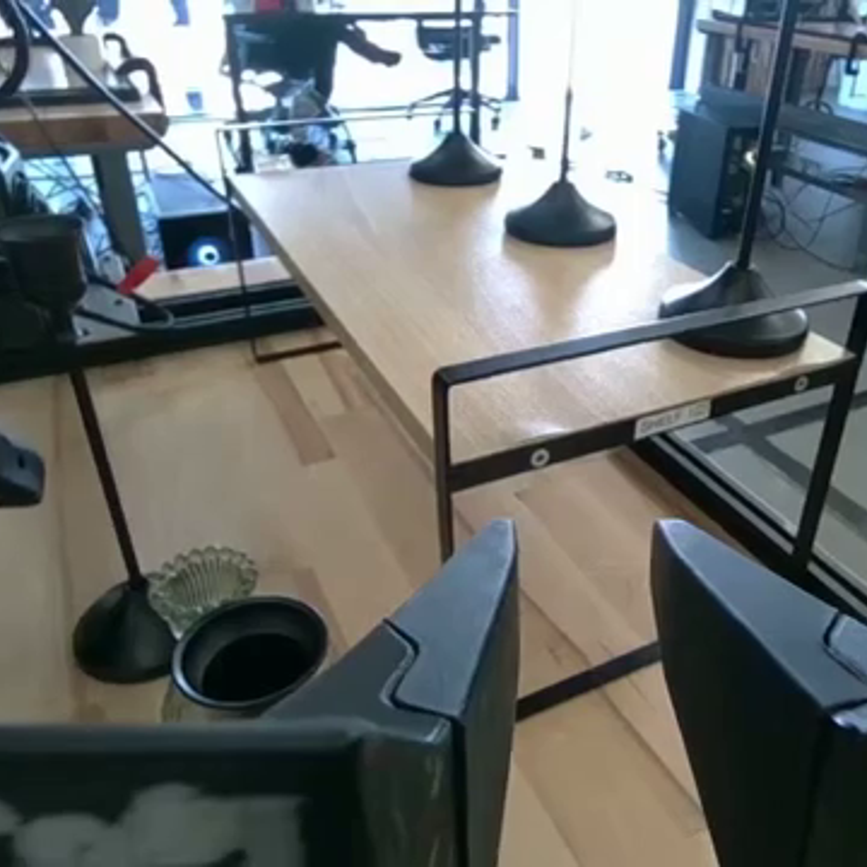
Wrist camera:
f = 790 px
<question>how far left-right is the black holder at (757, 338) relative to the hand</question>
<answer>It comes to 8.8 centimeters to the right.</answer>
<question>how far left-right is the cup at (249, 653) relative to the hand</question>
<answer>It comes to 7.4 centimeters to the left.</answer>
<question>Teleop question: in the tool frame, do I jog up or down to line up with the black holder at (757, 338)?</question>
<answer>Shift down.</answer>
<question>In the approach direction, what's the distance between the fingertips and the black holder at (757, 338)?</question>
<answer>23.2 centimeters.</answer>
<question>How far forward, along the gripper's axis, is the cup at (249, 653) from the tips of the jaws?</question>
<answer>Approximately 5.3 centimeters.</answer>
